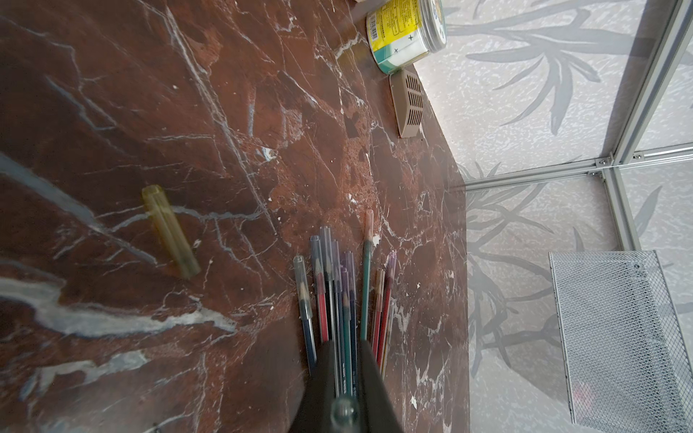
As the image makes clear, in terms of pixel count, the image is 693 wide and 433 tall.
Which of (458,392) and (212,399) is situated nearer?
(212,399)

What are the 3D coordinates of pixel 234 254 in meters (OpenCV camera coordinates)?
(-0.071, 0.024, 0.156)

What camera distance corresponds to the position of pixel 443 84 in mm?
570

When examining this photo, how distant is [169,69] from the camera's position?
13.6 cm

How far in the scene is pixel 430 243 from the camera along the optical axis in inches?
18.98

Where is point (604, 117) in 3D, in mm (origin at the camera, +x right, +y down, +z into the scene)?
(622, -221, 578)

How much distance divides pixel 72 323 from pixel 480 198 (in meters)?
0.980

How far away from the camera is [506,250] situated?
30.27 inches

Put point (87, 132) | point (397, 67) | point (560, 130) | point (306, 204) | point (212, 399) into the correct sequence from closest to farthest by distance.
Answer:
point (87, 132) → point (212, 399) → point (306, 204) → point (397, 67) → point (560, 130)

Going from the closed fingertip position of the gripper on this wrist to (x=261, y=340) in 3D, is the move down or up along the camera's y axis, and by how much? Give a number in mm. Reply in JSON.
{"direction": "down", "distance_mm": 30}

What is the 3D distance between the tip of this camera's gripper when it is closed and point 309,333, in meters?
0.108

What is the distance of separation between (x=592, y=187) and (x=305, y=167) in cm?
89.2

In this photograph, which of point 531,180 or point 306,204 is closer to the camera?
point 306,204

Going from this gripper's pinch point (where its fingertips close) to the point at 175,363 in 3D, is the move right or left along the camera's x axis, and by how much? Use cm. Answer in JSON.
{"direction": "left", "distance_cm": 8.8}

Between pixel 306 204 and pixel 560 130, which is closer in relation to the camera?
pixel 306 204

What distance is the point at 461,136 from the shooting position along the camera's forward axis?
707 mm

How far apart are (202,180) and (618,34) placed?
70.0cm

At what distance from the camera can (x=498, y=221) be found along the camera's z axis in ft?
2.660

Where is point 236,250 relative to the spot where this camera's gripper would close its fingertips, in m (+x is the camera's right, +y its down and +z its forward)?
(-0.070, -0.029, 0.062)

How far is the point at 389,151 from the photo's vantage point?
1.196ft

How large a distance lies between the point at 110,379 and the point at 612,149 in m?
1.021

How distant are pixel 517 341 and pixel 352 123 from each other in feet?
2.462

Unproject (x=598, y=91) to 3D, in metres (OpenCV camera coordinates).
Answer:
(0.555, -0.253, 0.527)

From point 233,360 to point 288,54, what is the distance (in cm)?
22.5

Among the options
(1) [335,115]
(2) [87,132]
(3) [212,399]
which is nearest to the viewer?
(2) [87,132]

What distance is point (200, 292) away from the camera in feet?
0.456

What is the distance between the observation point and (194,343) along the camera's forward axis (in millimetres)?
134
